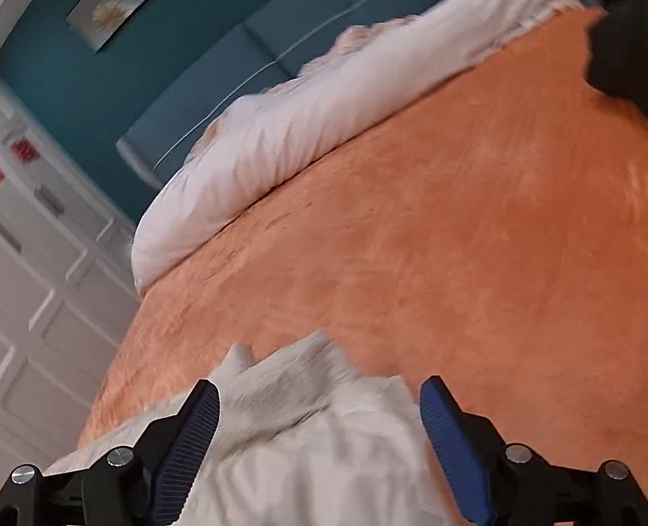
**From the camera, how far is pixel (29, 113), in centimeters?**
171.0 centimeters

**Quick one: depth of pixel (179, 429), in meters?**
0.083 meters

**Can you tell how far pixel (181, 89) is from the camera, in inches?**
66.2 inches

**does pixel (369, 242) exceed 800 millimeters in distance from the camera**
no

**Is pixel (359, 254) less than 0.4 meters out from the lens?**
no

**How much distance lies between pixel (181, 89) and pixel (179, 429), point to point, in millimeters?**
2003 millimeters

